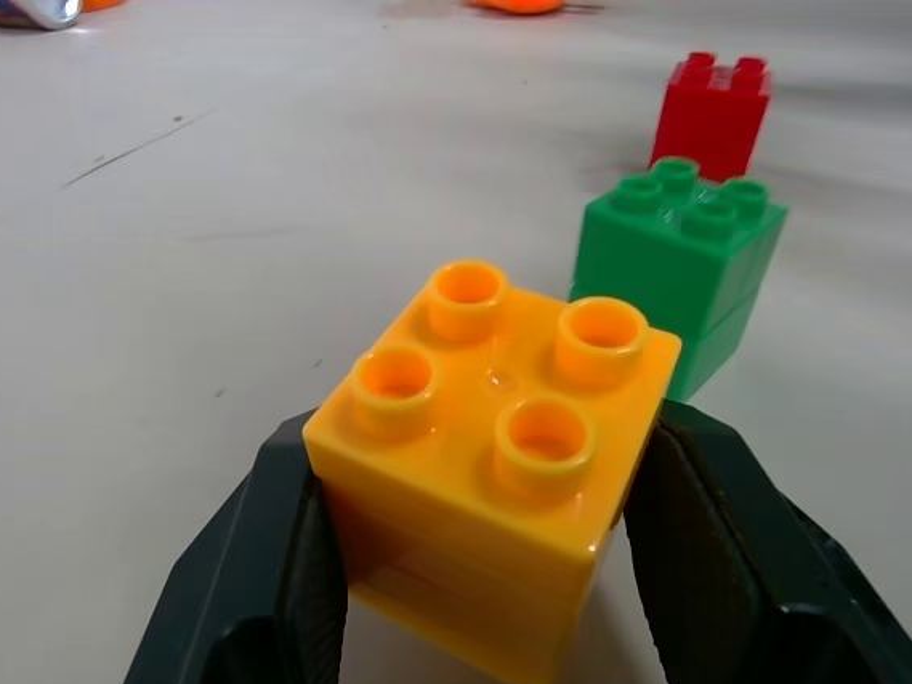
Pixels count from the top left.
If pixel size alone were used to judge real size, would that method overestimate or underestimate the small studded yellow-orange plastic cube at column 476, row 447 relative to the green cube at column 675, row 244?
overestimate
After img = np.flipud(img), which side of the small studded yellow-orange plastic cube at column 476, row 447 is the green cube at column 675, row 244 on, left or right?
right
Moving straight from the camera at a steady speed, which of the small studded yellow-orange plastic cube at column 476, row 447 or the green cube at column 675, row 244 would be reached sooner?
the small studded yellow-orange plastic cube
If you removed whichever of the small studded yellow-orange plastic cube at column 476, row 447 or the green cube at column 675, row 244 is further left in the image, which would remain?
the green cube
